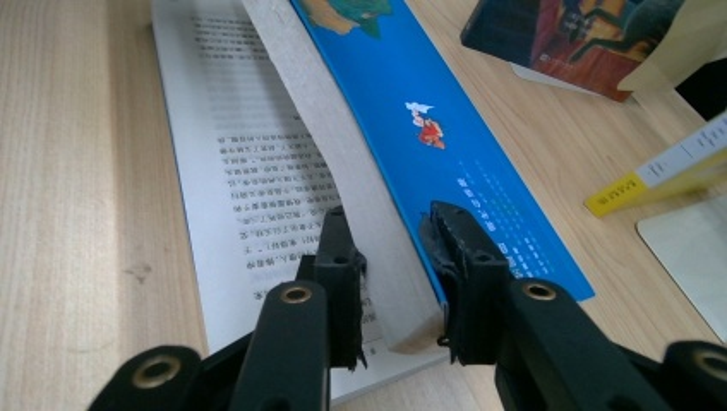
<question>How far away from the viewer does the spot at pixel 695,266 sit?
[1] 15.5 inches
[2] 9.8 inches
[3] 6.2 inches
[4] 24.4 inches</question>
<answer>2</answer>
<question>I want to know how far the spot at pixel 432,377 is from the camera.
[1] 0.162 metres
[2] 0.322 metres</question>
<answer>1</answer>
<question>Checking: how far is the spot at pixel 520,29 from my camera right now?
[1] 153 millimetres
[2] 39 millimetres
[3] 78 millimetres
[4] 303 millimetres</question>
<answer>4</answer>
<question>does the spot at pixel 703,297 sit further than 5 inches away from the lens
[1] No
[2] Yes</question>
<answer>2</answer>
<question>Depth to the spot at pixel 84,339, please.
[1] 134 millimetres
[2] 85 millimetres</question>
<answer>1</answer>
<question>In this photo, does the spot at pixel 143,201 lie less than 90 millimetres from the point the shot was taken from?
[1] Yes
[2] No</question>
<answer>2</answer>
